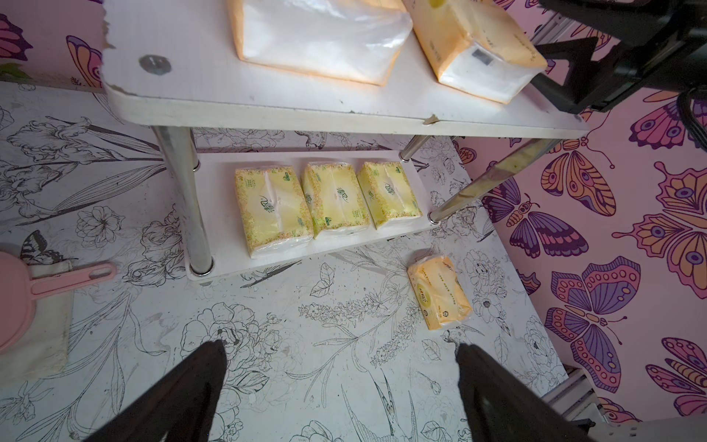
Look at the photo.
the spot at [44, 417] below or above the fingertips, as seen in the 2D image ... Below
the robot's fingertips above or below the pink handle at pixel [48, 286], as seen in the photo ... Below
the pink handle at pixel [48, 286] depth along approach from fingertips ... 0.179 m
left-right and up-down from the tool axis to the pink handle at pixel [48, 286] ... Left by 0.371 m, then down by 0.127 m
